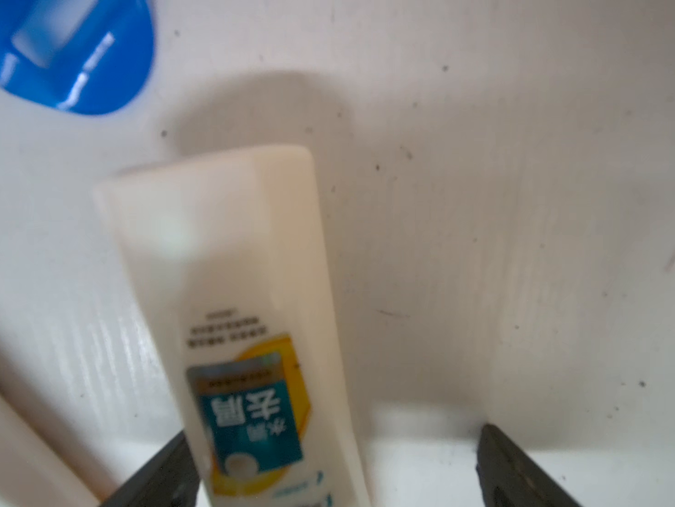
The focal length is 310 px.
(1) What does the arm have to do, in the gripper's frame, to bring its fingertips to the white bottle located at <258, 431>, in millimetres? A rough figure will do.
Solution: left by 17, up by 29, back by 18
